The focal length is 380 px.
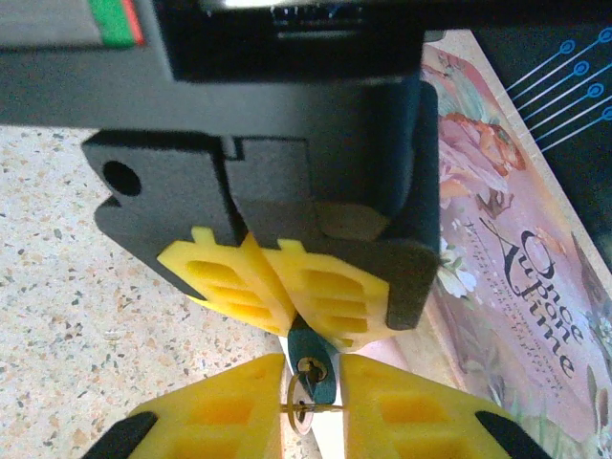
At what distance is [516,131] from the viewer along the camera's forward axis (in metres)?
0.51

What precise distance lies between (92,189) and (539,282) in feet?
0.71

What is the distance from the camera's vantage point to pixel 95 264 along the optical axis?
155 mm

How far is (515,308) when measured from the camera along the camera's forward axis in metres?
0.16

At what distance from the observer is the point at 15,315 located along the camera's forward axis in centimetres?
13.3

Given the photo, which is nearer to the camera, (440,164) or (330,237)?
(330,237)

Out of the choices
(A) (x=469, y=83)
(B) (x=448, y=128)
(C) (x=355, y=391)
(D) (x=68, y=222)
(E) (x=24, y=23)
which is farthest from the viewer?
(A) (x=469, y=83)

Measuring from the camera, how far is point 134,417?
0.207 feet

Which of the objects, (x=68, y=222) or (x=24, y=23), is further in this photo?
(x=68, y=222)

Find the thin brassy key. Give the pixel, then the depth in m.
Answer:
[302,411], 0.083 m

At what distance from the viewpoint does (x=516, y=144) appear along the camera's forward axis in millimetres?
239

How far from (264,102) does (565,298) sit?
0.21 meters

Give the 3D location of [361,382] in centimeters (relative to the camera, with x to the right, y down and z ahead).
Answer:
(1.1, 3.0, 7.4)

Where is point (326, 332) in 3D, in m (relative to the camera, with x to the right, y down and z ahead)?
(0.004, 0.023, 0.087)

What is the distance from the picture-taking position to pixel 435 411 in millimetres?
66

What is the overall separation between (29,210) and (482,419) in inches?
6.73

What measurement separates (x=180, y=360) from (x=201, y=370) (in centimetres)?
1.0

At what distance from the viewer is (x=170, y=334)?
160 millimetres
